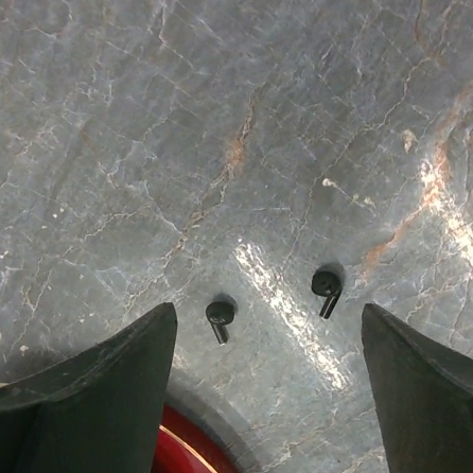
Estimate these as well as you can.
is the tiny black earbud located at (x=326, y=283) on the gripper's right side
yes
